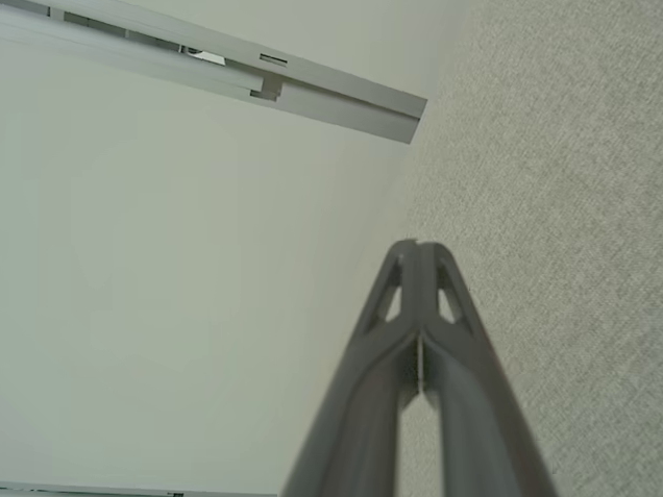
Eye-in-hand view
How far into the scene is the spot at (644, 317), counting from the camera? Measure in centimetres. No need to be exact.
17cm or so.

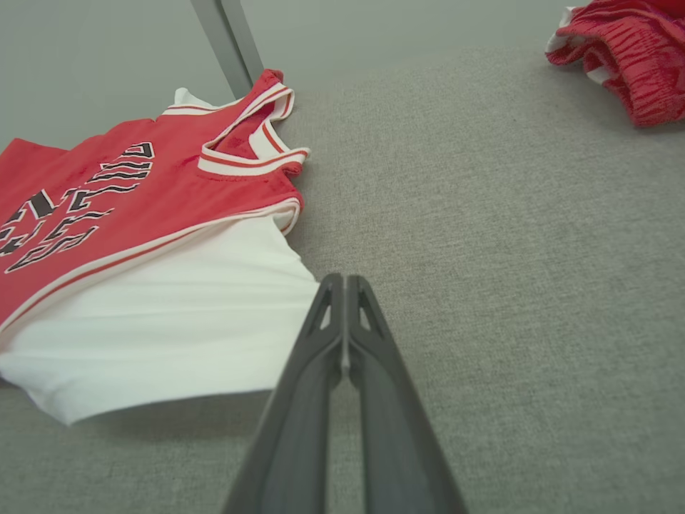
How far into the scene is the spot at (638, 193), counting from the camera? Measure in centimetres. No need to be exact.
17cm or so.

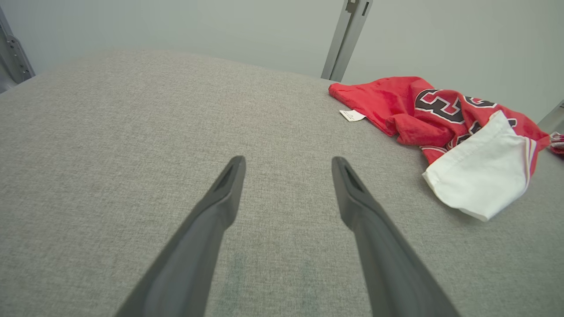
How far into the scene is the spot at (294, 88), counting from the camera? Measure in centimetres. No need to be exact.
35cm or so.

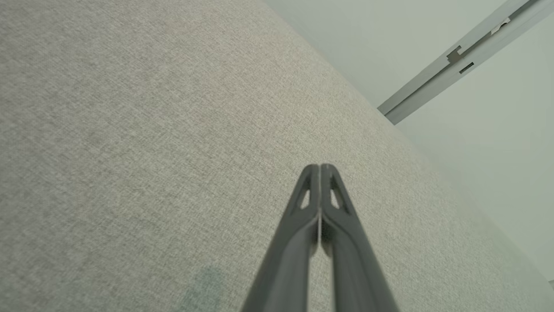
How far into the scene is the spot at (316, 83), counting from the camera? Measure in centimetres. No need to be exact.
33cm or so.

